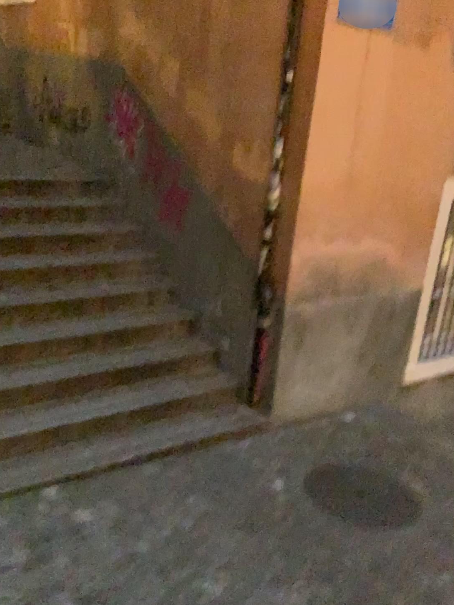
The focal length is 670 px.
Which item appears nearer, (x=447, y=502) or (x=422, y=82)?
(x=447, y=502)

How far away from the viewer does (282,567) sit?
3.34 metres

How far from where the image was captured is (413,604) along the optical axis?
3.20 m

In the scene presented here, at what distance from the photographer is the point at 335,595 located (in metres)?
3.19

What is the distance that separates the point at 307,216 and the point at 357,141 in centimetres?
62

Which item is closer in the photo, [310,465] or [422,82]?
[310,465]

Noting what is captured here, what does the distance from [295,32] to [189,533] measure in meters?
3.02

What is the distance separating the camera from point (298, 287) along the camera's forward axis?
4.71 metres

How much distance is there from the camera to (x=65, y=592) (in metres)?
2.99

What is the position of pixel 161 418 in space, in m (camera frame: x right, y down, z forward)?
(-0.44, 0.79, 4.52)

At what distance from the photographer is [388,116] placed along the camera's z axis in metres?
4.75

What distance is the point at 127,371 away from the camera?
479 centimetres

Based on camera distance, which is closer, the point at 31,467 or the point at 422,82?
the point at 31,467

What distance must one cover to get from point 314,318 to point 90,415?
1.74 m

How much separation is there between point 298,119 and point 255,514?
7.91 feet

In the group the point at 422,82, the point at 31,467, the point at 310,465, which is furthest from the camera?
the point at 422,82

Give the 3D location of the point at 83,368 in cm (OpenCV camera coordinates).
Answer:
(-97, 45, 450)

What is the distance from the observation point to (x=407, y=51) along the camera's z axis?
471 cm

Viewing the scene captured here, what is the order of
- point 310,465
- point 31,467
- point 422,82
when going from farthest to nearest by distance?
1. point 422,82
2. point 310,465
3. point 31,467

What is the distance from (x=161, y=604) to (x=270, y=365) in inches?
85.0

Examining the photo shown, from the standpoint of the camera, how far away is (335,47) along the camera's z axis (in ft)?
13.8

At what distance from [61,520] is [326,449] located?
6.17 feet

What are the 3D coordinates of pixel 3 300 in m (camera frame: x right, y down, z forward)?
(-1.58, -0.02, 4.71)
